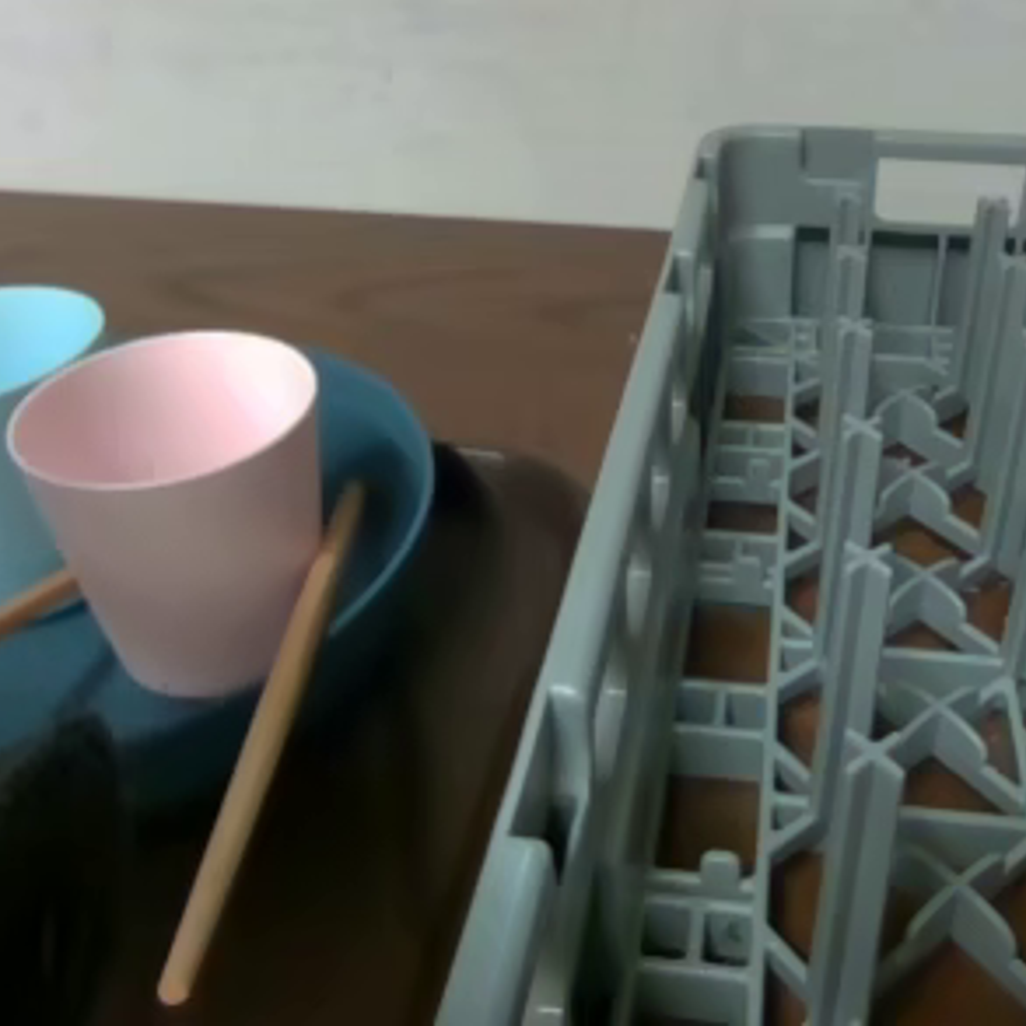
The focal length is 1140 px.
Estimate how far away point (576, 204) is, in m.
0.629
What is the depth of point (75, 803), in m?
0.088
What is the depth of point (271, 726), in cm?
23.7
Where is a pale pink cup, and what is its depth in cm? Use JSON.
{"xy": [162, 435], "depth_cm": 32.7}
